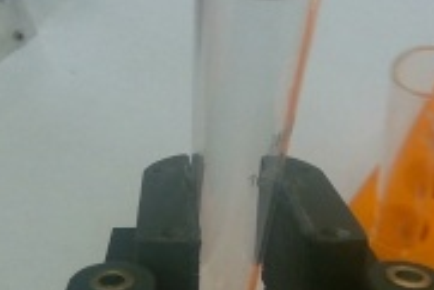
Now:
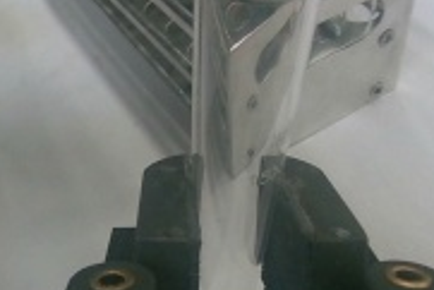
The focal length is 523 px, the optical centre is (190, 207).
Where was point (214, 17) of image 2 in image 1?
moved
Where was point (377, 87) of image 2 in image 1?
[18, 34]
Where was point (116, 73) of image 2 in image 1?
out of view
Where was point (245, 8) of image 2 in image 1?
moved
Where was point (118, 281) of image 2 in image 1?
on the gripper
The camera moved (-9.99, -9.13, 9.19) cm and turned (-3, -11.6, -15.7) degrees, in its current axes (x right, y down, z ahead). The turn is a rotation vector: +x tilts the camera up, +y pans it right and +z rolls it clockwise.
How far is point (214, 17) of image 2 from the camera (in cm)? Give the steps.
Match in image 1: it moved, so can't triangulate
Estimated depth: about 6.9 cm
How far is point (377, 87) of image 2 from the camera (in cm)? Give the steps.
Match in image 1: (18, 34)
Lens distortion: small
Without the rotation = (18, 34) rotated by (3, 11.6, 15.7) degrees = (181, -16)
Shift in x = 181 - 377 = -196 px
Pixels from centre = 181 - 190 = -9 px
Depth = (focal length * move right - pixels from centre * move ahead) / shift = (523 * (-9.99) - (-9) * 9.19) / (-196) = (-5224.77 - (-82.71)) / (-196) = -5142.06 / (-196) = 26.2 cm
